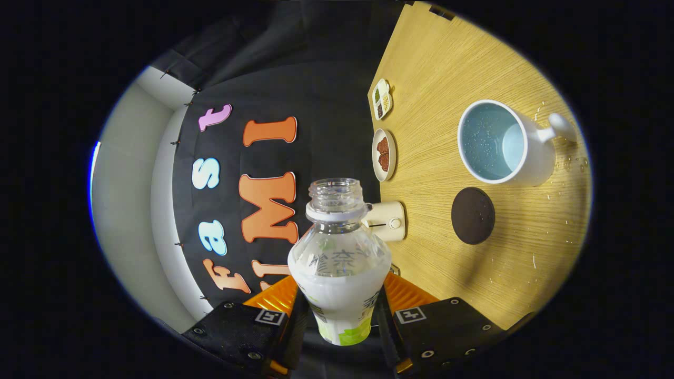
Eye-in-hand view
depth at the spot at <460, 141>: 12cm
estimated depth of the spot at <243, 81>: 75cm
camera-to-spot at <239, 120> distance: 74cm
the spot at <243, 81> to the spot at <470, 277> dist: 145cm
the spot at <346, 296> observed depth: 8cm
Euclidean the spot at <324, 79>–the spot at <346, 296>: 107cm
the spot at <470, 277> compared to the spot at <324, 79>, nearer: the spot at <470, 277>
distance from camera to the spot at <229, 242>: 72cm
